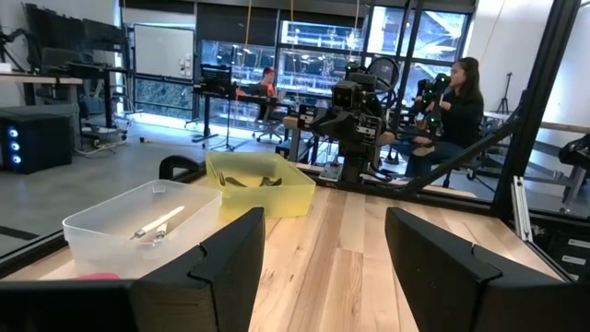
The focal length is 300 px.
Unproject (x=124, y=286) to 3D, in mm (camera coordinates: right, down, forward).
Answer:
(-21, 14, 35)

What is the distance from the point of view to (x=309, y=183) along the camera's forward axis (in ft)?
1.961

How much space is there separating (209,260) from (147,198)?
47.2 centimetres

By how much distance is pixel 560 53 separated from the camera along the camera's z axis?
23.93 inches

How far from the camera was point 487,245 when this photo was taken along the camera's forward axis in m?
0.557

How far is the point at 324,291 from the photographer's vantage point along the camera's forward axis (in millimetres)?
378

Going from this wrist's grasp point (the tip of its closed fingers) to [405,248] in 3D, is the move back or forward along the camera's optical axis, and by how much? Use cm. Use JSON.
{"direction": "back", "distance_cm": 2.0}

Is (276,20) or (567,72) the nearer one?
(567,72)

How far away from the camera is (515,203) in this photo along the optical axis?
65.2 centimetres

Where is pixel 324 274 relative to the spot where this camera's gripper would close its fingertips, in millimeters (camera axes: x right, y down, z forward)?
(27, 127, 304)

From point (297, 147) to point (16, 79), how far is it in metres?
2.484

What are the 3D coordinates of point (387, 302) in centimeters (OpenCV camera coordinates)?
(11.3, 16.8, 37.4)

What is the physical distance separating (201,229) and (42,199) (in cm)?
250.0

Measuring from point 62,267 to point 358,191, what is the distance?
1.957 feet

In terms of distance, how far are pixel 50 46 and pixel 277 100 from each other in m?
2.738

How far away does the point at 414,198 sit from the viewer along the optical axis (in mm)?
738

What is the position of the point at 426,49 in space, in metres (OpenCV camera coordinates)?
(1.906, -1.775, 4.407)

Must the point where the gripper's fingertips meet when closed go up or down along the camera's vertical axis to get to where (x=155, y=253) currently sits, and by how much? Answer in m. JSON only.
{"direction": "down", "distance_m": 0.076}

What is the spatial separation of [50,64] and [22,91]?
41.4 cm

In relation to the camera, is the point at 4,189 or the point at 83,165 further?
the point at 83,165

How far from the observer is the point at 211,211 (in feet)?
1.492

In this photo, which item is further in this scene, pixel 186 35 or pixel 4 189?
pixel 186 35

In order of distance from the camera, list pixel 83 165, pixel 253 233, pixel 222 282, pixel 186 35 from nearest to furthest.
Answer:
pixel 222 282, pixel 253 233, pixel 83 165, pixel 186 35

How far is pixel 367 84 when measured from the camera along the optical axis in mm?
616

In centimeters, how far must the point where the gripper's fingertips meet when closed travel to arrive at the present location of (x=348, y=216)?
51.4

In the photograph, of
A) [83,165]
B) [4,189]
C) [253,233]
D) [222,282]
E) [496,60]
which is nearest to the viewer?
[222,282]

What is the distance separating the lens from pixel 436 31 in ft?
14.200
